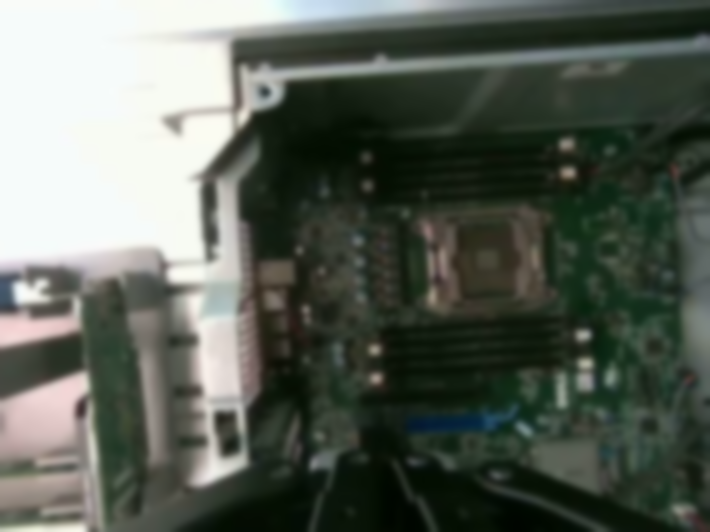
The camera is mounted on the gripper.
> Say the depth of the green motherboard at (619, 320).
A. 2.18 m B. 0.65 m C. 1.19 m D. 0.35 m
D
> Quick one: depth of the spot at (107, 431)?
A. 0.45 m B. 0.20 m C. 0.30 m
C
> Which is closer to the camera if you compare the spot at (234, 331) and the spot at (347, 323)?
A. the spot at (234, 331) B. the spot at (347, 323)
A
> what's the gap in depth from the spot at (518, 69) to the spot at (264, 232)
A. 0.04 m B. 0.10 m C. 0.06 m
B
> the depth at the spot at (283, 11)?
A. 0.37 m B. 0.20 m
B
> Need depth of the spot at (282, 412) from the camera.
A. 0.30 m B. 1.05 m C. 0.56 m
A
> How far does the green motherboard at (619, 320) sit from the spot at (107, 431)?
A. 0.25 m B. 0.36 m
B
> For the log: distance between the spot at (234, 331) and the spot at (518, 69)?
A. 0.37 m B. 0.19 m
B
